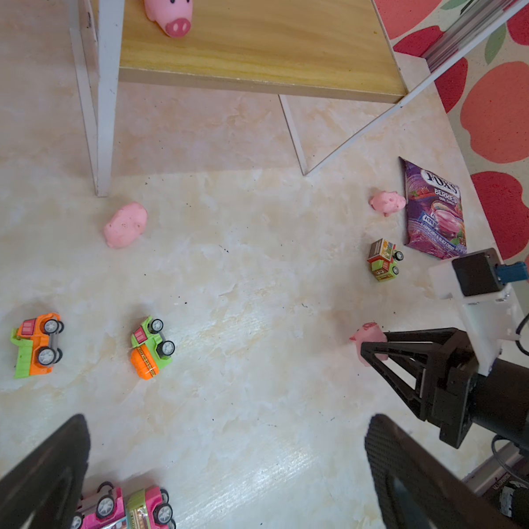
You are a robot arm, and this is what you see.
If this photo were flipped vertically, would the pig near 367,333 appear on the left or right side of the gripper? right
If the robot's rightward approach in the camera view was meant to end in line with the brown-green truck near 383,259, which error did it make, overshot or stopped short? stopped short
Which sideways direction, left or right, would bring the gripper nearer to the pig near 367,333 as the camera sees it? right
